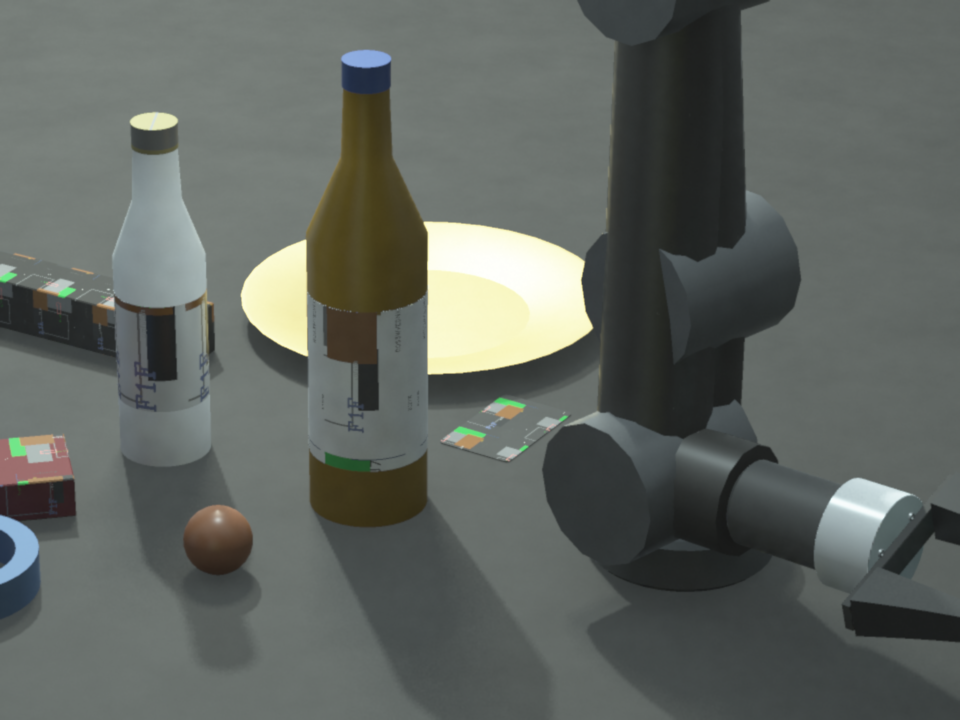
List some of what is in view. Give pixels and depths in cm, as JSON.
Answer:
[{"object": "ball", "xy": [218, 540], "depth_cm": 189.7}, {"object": "card", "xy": [505, 428], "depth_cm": 210.5}]

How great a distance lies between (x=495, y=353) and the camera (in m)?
2.190

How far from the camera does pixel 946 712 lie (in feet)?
5.869

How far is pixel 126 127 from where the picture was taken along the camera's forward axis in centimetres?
259.8

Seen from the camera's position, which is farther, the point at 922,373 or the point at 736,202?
the point at 922,373

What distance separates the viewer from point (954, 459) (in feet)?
6.800

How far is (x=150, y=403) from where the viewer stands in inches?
80.00

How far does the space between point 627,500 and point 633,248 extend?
14.9cm

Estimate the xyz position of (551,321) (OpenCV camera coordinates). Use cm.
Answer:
(5.1, -2.8, 223.9)

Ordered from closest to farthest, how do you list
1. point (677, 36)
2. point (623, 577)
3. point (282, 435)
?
1. point (677, 36)
2. point (623, 577)
3. point (282, 435)

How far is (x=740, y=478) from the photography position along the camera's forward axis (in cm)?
183.3

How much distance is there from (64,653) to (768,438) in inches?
20.60

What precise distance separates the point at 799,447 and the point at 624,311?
0.291 metres

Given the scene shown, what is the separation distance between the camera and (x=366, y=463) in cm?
196.0

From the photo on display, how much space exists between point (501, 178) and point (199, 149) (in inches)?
9.96

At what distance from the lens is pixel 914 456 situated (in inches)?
81.73

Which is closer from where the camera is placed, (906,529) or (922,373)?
(906,529)

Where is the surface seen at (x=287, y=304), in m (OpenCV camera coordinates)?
(-0.139, -0.040, 2.257)
